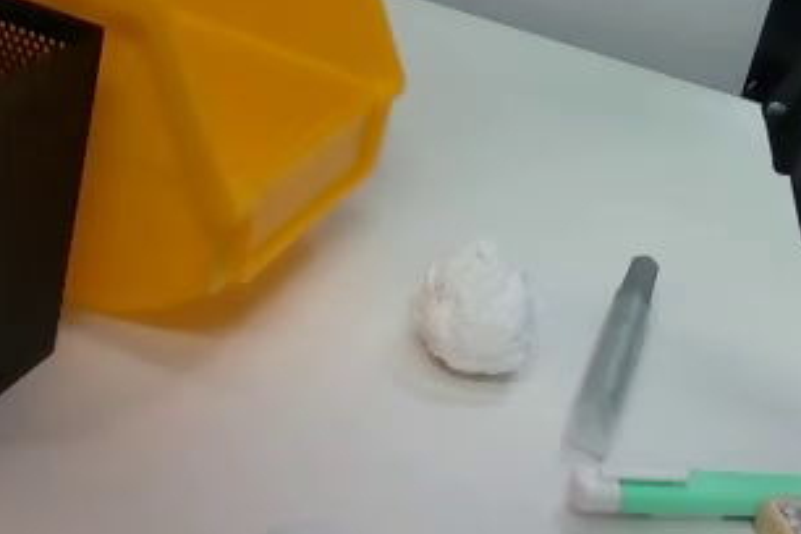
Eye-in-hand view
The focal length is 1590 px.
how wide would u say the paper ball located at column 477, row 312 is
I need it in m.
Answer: 0.039 meters
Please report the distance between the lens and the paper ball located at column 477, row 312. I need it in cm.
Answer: 52.5 centimeters
